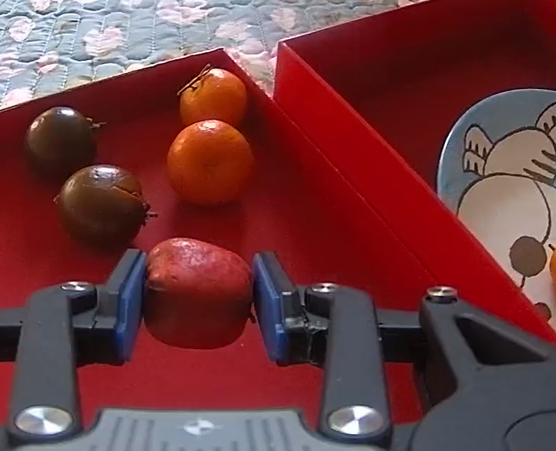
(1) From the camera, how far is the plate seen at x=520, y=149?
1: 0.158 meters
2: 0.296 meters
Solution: 2
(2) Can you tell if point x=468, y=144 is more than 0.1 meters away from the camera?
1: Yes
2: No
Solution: 1
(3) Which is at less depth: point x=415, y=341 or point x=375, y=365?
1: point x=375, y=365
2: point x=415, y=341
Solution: 1
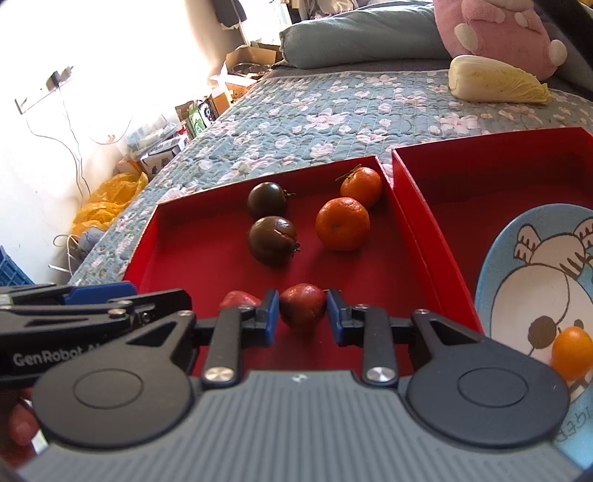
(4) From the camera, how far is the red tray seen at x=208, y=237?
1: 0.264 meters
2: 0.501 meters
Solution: 1
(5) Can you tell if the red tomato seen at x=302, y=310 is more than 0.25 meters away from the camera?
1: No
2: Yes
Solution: 1
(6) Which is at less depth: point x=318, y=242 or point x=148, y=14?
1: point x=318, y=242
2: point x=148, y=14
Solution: 1
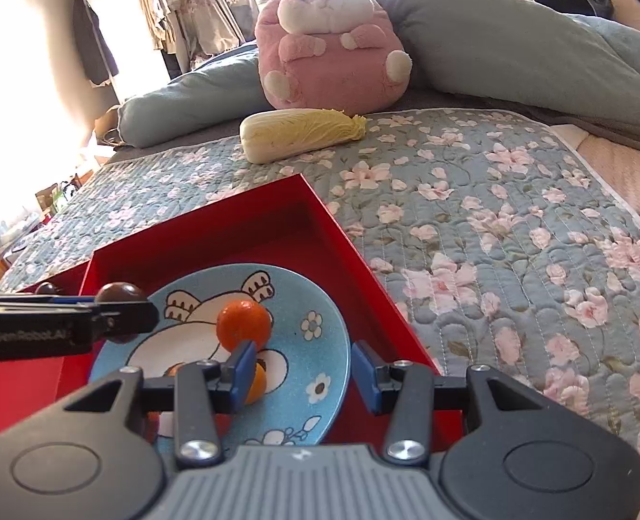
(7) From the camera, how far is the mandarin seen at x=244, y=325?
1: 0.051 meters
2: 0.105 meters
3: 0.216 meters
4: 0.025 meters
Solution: 3
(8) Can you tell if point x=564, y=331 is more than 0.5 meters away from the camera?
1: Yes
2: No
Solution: 2
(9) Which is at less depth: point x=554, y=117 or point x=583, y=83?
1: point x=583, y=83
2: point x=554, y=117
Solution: 1
